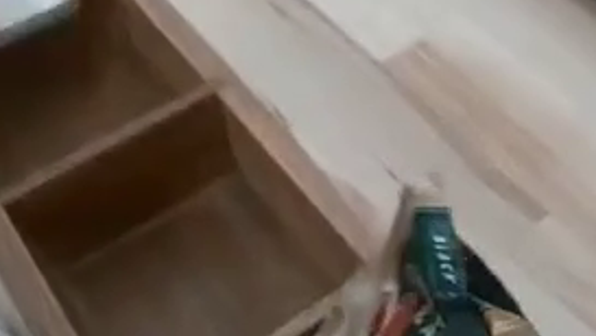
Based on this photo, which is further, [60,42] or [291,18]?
[291,18]

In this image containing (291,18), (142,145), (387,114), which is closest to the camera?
(142,145)

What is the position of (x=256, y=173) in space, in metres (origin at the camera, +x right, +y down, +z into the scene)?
(-0.011, 0.002, 0.218)

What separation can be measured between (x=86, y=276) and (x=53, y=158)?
52mm

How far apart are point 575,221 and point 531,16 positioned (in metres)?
0.10

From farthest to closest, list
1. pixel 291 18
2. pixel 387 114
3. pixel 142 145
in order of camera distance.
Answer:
1. pixel 291 18
2. pixel 387 114
3. pixel 142 145

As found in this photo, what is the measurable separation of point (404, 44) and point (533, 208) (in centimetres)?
8.9

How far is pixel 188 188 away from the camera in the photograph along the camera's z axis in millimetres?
233

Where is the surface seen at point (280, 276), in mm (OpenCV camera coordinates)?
(-5, 33, 217)

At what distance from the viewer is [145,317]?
8.50 inches

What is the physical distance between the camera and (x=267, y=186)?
0.697 feet

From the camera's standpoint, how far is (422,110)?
0.26 meters

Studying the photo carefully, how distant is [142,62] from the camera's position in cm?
26.2

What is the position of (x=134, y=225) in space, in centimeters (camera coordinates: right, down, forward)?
(-4.9, 1.8, 23.1)

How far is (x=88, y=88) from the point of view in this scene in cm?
27.1

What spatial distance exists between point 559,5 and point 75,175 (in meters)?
0.20

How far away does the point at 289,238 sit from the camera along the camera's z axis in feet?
0.72

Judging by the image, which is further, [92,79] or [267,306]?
[92,79]

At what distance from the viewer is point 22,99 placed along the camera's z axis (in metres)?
0.27

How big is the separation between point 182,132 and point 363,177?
0.215 feet

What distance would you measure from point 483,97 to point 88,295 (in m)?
0.15

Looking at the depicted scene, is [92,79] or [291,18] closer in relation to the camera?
[92,79]

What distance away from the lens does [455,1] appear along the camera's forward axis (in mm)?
295
